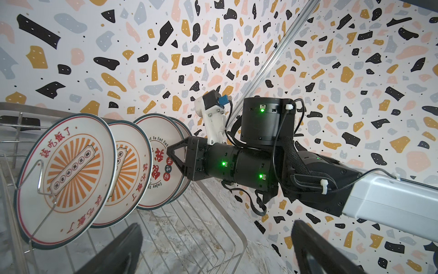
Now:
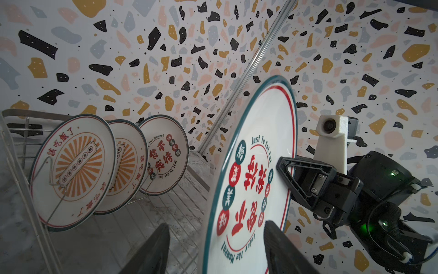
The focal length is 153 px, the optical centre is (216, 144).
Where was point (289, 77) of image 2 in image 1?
[304, 83]
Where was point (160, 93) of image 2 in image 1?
[168, 92]
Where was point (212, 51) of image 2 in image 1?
[226, 51]
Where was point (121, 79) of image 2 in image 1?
[128, 74]
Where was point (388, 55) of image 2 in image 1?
[416, 67]
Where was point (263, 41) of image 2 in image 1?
[279, 44]
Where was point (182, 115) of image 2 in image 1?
[189, 116]
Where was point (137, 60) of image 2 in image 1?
[146, 56]
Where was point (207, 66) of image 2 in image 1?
[218, 66]
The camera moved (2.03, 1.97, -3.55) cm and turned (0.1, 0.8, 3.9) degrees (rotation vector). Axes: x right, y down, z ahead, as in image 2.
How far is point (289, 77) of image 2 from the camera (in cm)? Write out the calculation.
Match in image 1: (304, 83)
Lens distortion: small
Without the rotation = (304, 83) rotated by (-0.1, -0.8, -3.9) degrees = (297, 78)
Shift in x = 297 − 289 = 8 px, too small to triangulate
Estimated depth ≈ 73.2 cm
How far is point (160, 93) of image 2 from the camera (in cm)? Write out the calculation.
Match in image 1: (168, 92)
Lens distortion: small
Without the rotation = (168, 92) rotated by (-0.1, -0.8, -3.9) degrees = (162, 96)
Shift in y = 96 − 93 = 3 px, too small to triangulate
Estimated depth ≈ 55.8 cm
